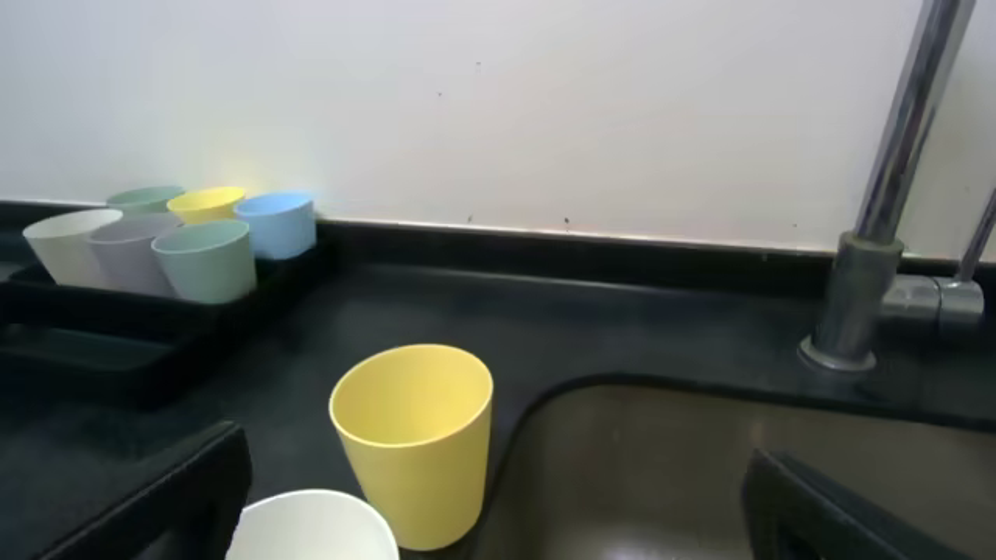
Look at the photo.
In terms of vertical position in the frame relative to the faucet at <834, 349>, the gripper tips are further down.
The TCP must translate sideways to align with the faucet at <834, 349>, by 24.4 cm to the right.
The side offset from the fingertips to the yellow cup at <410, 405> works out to 6.0 cm to the left.
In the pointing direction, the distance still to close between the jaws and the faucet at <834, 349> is 24.4 cm.
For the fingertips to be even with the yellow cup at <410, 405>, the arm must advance 13.4 cm.
